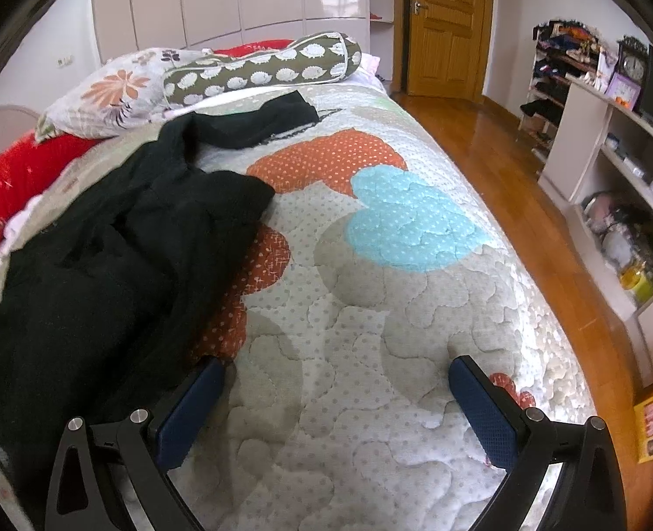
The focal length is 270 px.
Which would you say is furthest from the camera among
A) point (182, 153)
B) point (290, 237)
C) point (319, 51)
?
point (319, 51)

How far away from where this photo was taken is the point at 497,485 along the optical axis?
6.4 cm

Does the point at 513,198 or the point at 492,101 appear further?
the point at 492,101

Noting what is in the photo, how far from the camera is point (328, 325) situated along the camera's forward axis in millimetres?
115

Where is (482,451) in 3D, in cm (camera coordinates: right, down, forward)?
(6.2, 7.4, 7.5)

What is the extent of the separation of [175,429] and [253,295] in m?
0.073

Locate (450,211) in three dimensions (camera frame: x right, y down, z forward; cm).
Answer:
(8.2, -3.7, 16.3)

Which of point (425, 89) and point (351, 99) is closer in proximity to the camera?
point (351, 99)

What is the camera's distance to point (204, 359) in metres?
0.098

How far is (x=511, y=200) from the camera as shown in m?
1.021

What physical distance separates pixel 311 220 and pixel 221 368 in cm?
9.3

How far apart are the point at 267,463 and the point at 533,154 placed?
6.910ft

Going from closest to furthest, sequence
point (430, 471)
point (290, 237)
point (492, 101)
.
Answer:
1. point (430, 471)
2. point (290, 237)
3. point (492, 101)

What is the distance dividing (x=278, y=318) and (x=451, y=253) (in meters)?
0.101

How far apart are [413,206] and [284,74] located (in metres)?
0.434

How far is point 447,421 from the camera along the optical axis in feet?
0.281

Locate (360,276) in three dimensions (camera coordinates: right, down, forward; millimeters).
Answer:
(17, 5, 131)

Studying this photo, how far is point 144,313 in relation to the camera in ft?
0.337

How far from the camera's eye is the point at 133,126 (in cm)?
42.3

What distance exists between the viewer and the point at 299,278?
0.131 metres

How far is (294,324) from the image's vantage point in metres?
0.116

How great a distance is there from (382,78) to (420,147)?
96.11 inches
